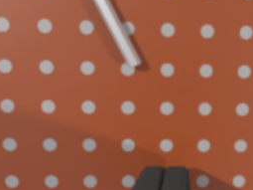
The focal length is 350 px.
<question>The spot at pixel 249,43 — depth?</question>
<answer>about 11.3 cm</answer>
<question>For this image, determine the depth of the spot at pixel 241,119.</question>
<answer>about 11.7 cm</answer>
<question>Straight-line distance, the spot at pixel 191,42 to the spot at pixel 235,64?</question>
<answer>about 1.7 cm</answer>
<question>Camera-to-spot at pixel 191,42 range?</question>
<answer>about 11.5 cm</answer>
